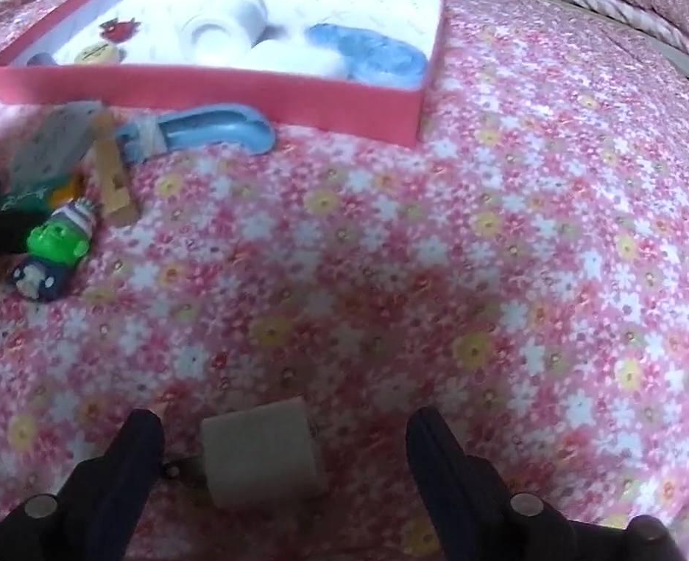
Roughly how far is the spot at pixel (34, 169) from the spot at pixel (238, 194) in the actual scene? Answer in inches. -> 4.4
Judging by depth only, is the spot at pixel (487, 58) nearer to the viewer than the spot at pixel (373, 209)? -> Nope.
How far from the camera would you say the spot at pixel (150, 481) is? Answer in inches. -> 3.5
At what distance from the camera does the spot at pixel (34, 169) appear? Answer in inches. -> 7.3
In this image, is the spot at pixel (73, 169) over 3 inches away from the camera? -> Yep.
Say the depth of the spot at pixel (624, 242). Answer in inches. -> 7.0
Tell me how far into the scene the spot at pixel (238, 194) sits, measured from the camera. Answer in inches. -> 7.2
